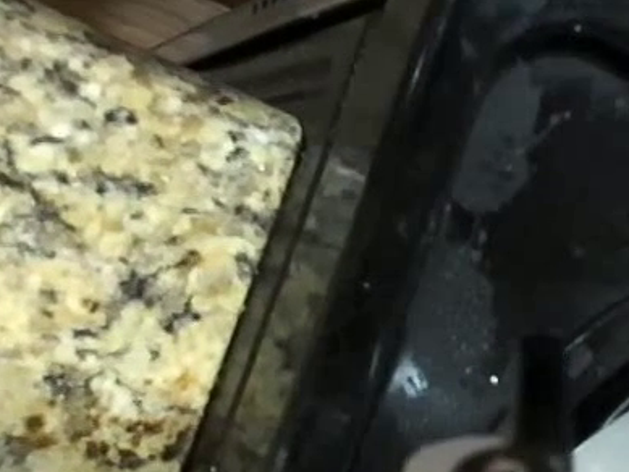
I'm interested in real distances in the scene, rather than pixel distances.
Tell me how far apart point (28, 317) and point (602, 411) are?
0.14 meters

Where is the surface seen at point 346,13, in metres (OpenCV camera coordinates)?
(0.010, -0.064, 0.351)

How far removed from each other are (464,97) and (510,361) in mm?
66

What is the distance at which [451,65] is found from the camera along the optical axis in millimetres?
275

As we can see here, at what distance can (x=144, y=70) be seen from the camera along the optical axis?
315mm

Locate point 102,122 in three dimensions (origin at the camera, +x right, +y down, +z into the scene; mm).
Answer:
(-50, -28, 311)

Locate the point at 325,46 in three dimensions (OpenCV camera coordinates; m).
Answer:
(0.004, -0.053, 0.341)

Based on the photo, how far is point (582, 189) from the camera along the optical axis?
29.5cm

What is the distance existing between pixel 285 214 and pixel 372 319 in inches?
2.15

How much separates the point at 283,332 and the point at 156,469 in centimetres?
5.6

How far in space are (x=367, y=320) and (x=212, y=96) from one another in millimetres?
82

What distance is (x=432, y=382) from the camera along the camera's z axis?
0.28 meters

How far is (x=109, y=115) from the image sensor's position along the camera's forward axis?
0.31 m

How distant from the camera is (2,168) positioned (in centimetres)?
30.4

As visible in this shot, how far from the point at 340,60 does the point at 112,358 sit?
0.315 feet

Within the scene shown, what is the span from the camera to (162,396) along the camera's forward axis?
0.32 m

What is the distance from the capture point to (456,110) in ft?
0.91

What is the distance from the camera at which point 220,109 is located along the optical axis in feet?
1.05

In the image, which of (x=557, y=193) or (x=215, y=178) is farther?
(x=215, y=178)
